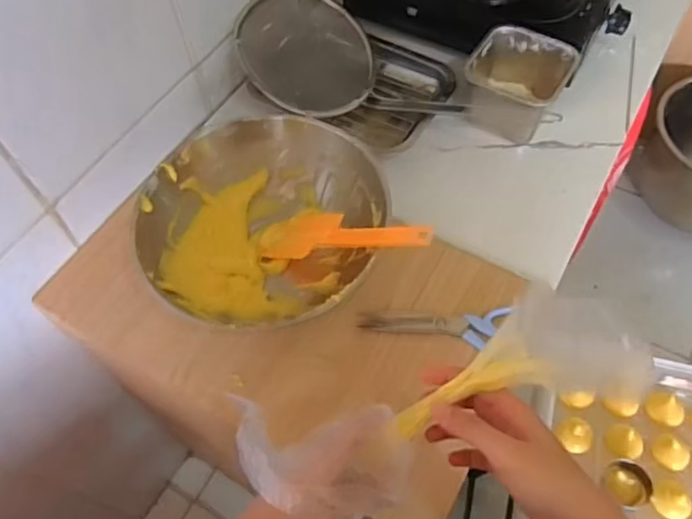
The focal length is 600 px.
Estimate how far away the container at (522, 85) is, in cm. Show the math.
Edges: (540, 33), (491, 133)
Real size: about 14.2 cm
Size in the image = sqrt((540 - 491)^2 + (133 - 33)^2) = 111 px
Depth = focal length * real size / size in the image = 600 * 14.2 / 111 = 76.8 cm
